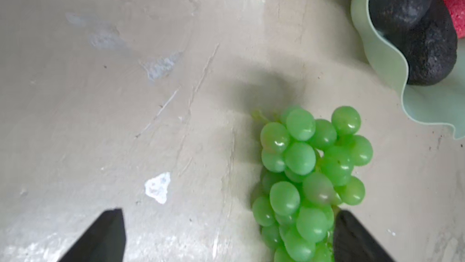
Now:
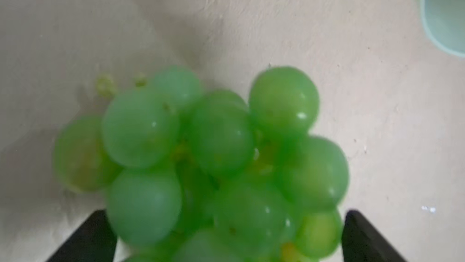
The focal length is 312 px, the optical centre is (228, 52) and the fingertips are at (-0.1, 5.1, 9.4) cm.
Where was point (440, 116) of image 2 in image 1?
[400, 171]
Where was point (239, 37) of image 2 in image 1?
[309, 98]
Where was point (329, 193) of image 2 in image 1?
[362, 157]
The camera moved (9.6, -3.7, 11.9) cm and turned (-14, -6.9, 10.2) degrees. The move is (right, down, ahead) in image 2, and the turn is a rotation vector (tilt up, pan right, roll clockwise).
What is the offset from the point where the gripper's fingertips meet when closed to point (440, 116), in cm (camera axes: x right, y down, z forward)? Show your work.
Match in image 1: (400, 171)
Lens distortion: small, but non-square pixels can throw off triangulation
Depth ≈ 19.6 cm
Right of the camera ≈ 13.4 cm
Down from the camera ≈ 3.8 cm
From the fingertips = (right, down, depth) - fingertips = (13.4, 3.8, 19.6) - (-0.1, 5.1, 9.4) = (13.5, -1.3, 10.2) cm
Between the fingers? no
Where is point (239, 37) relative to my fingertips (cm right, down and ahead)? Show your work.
Match in image 1: (309, 98)
Lens distortion: small
Without the rotation = (309, 98) rotated by (14, 6.9, -10.2) degrees = (351, 3)
Parallax in x = 351 - 239 = 112 px
Pixels from centre = 351 - 228 = 123 px
Depth = (focal length * move right - pixels from centre * move ahead) / parallax = (312 * 9.6 - 123 * 11.9) / 112 = (2995.2 - 1463.7) / 112 = 1531.5 / 112 = 13.7 cm
Right of the camera = (x - centre x) * depth / focal length = (239 - 228) * 13.7 / 312 = 0.5 cm
Down from the camera = (y - centre y) * depth / focal length = (37 - 52) * 13.7 / 312 = -0.7 cm
From the fingertips = (right, down, depth) - fingertips = (0.5, -0.7, 13.7) - (-0.1, 5.1, 9.4) = (0.6, -5.8, 4.3) cm
Between the fingers? no
